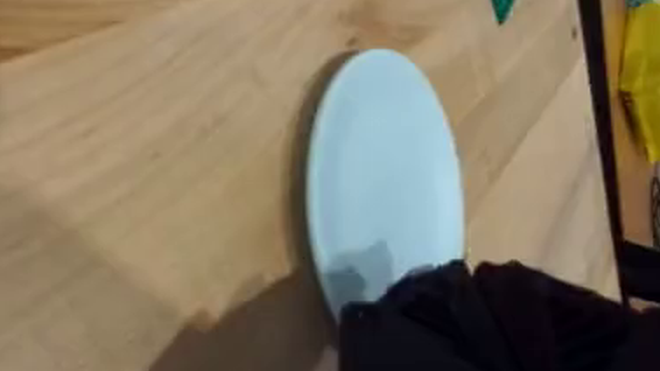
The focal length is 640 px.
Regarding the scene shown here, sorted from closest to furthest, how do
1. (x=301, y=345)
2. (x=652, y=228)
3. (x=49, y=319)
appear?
(x=49, y=319) → (x=301, y=345) → (x=652, y=228)

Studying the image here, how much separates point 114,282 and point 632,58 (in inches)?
68.36

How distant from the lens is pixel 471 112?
328 mm

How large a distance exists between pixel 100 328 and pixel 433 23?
8.42 inches

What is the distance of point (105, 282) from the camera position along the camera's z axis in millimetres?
138

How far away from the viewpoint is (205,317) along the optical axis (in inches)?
6.37

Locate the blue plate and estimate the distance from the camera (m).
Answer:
[382, 181], 0.234 m

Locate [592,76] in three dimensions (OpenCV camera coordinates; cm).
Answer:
(63.9, -26.5, 158.1)

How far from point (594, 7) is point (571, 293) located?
155.7 centimetres

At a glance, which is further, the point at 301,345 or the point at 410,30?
the point at 410,30

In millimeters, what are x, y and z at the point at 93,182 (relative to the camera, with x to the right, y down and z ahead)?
(-51, 0, 138)

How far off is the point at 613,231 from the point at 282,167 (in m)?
1.517

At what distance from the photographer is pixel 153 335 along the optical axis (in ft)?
0.483

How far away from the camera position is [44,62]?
13.1 cm

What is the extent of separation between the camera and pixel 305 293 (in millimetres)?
198

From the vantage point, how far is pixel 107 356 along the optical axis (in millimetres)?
136

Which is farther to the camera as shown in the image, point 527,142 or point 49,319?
point 527,142

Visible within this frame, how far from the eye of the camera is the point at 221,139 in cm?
17.3
